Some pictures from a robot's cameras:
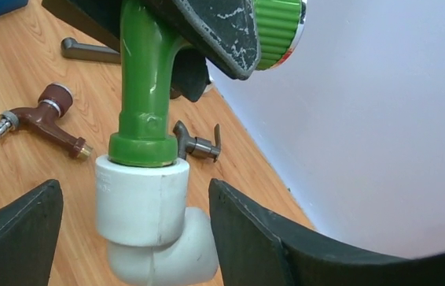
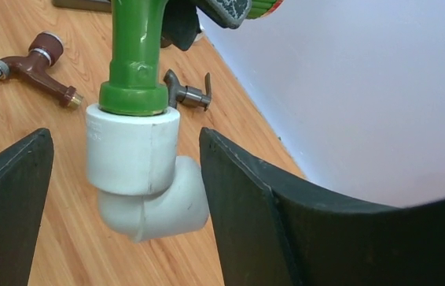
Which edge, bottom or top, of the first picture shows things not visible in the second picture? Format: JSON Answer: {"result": "top"}
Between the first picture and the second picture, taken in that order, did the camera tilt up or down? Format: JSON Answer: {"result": "down"}
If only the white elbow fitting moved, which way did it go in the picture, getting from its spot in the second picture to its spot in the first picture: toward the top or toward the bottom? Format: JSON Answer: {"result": "toward the bottom"}
